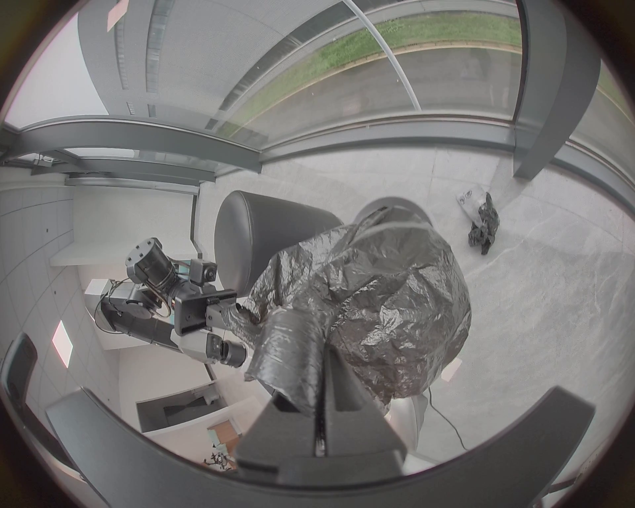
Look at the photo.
1. What is the depth value of the spot at column 283, row 128?
(A) 1.634 m
(B) 0.770 m
(B) 0.770 m
2. Give the depth of the spot at column 209, row 276 relative to the camera.
(A) 1.446 m
(B) 0.774 m
(C) 0.222 m
(D) 0.414 m
(C) 0.222 m
3. Looking at this photo, what's the depth of the spot at column 205, row 317?
(A) 0.204 m
(B) 0.135 m
(C) 0.309 m
(A) 0.204 m
4. Is the spot at column 284, row 229 less than 0.3 m away from where the picture was taken?
(A) No
(B) Yes
(A) No
5. Distance from the spot at column 260, row 104 to the spot at column 283, row 128?
(A) 0.112 m
(B) 0.227 m
(B) 0.227 m
6. Could you tell me how far apart the spot at column 284, row 229 and the spot at column 205, row 317 really are?
(A) 0.310 m
(B) 0.158 m
(A) 0.310 m
7. From this vantage point, how far off is the spot at column 225, row 252?
(A) 0.236 m
(B) 0.486 m
(B) 0.486 m
8. I'd like the distance from the camera to the spot at column 260, row 104.
(A) 0.313 m
(B) 0.553 m
(C) 0.178 m
(D) 0.975 m
(B) 0.553 m
